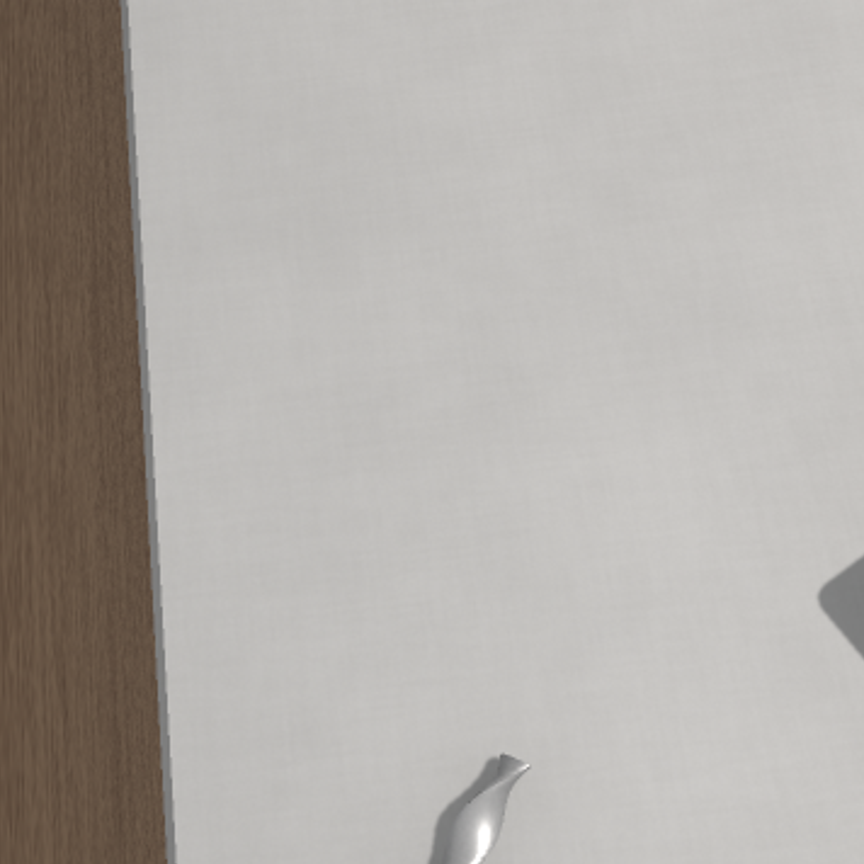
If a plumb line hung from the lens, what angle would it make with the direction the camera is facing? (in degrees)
About 23 degrees
